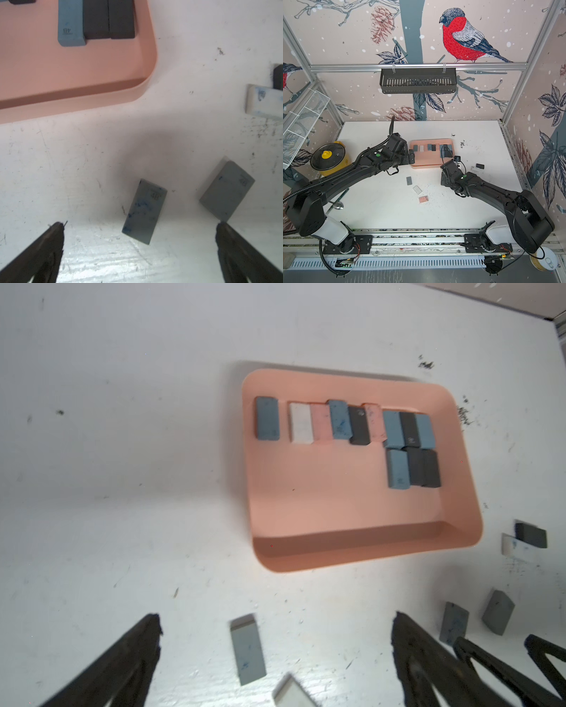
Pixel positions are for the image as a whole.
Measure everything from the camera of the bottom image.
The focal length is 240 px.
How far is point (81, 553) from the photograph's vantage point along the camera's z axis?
7.95 inches

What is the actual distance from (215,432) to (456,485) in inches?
11.71

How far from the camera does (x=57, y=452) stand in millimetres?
209

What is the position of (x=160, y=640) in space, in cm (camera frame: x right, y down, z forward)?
(-10.8, 12.0, 20.9)

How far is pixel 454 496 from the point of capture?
0.307 m

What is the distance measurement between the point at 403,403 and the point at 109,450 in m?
0.350

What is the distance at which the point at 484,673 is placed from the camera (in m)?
0.260

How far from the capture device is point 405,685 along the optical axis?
89 millimetres

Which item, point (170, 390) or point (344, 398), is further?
point (344, 398)

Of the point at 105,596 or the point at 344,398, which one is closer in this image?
the point at 105,596

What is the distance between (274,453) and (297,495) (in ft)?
0.166

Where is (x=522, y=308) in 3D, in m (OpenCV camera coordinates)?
(0.473, -0.348, 0.484)

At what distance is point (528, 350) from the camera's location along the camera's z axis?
44.2cm

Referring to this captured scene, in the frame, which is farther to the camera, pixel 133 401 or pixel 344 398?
pixel 344 398

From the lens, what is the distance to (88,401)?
0.731 ft

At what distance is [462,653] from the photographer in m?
0.225

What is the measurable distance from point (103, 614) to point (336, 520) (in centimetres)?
23.6
